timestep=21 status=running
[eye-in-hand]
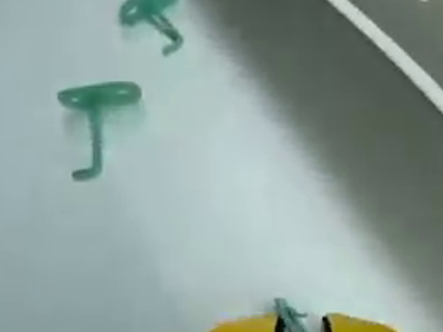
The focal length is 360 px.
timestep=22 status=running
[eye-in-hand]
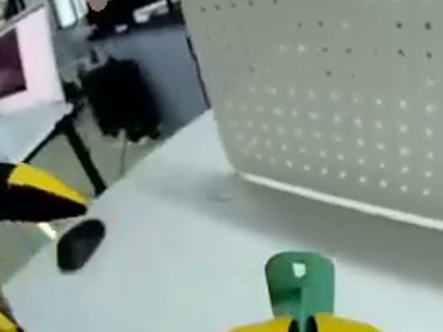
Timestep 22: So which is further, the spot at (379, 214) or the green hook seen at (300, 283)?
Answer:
spot at (379, 214)
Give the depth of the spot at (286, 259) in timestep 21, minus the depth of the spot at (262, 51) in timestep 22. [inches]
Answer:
-9.4
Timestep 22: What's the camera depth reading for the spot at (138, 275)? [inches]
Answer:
17.4
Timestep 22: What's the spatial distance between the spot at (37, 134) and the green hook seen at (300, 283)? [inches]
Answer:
27.9
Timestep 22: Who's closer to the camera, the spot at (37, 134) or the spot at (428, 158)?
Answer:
spot at (428, 158)
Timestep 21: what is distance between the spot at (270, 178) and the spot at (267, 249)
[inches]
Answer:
1.3
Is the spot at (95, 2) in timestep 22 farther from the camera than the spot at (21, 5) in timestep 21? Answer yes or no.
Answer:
Yes
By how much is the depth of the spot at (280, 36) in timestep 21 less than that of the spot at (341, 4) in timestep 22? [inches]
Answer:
3.3
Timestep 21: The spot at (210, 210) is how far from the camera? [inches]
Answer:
5.9
